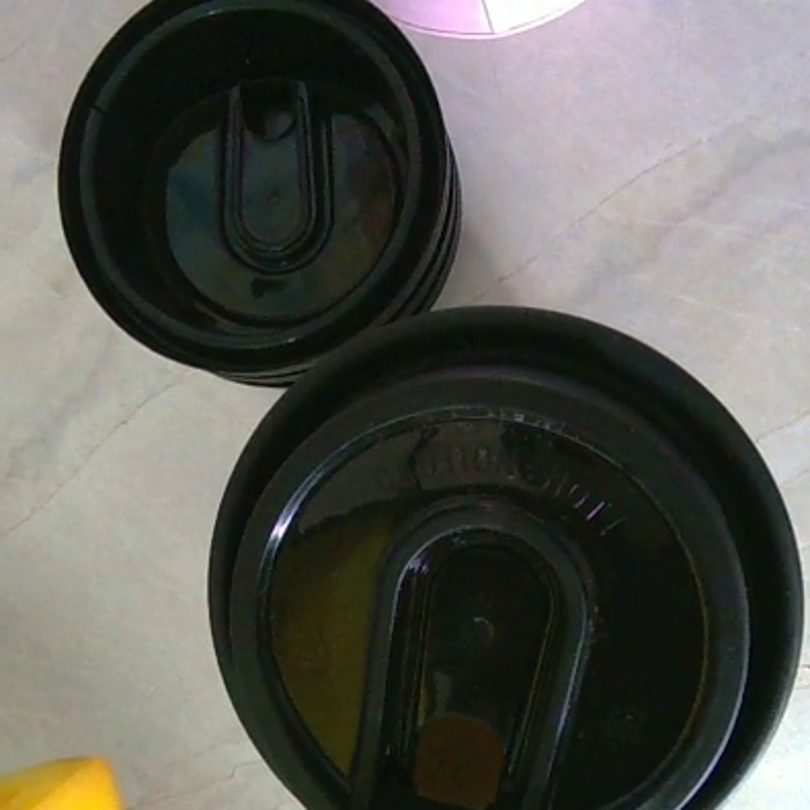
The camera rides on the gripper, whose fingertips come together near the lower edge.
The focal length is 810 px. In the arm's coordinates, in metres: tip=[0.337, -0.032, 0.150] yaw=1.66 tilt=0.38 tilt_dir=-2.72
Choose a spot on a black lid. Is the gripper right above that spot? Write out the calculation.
Black lid: pixel (263, 199)
Going straight down, the gripper lands at: (500, 731)
Error right in the image ~ -0.066 m
Error up in the image ~ 0.096 m
Image right, in the arm's axes = (cos(yaw), sin(yaw)) = (cos(1.66), sin(1.66)) = (-0.089, 0.996)
Image up, in the arm's axes = (-sin(yaw), cos(yaw)) = (-0.996, -0.089)
Move = error right * image right + error up * image up = -0.066 * (-0.089, 0.996) + 0.096 * (-0.996, -0.089) = (-0.090, -0.074) m
Goal = tip + move = (0.337, -0.032) + (-0.090, -0.074) = (0.247, -0.106) m
Length of the move = sqrt((-0.090)**2 + (-0.074)**2) = 0.117 m
Lined up (within 0.02 m)? 0.117 >= 0.02, so no
